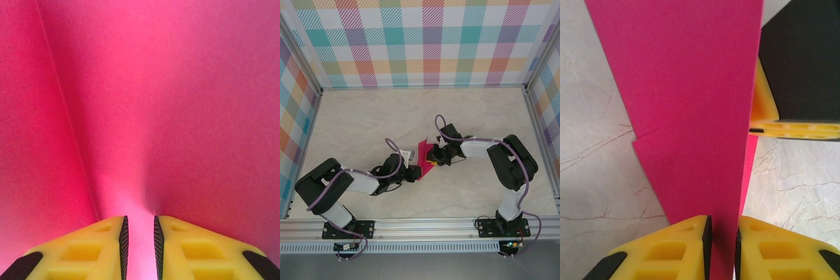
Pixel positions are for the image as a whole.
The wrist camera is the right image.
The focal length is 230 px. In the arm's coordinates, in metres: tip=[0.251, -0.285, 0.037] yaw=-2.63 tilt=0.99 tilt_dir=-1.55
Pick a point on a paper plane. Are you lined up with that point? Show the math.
Paper plane: at (694, 105)
Spot straight below the gripper: (722, 227)
Error right in the picture ≈ -0.018 m
Error up in the picture ≈ 0.048 m
Picture right, in the arm's axes = (cos(yaw), sin(yaw)) = (cos(-2.63), sin(-2.63)) = (-0.872, -0.490)
Picture up, in the arm's axes = (-sin(yaw), cos(yaw)) = (0.490, -0.872)
Move = error right × picture right + error up × picture up = -0.018 × (-0.872, -0.490) + 0.048 × (0.490, -0.872) = (0.039, -0.033) m
Goal = tip + move = (0.251, -0.285) + (0.039, -0.033) = (0.290, -0.318) m
Length of the move = √(0.039² + (-0.033)²) = 0.051 m
Lined up (within 0.02 m)? 0.051 ≥ 0.02, so no
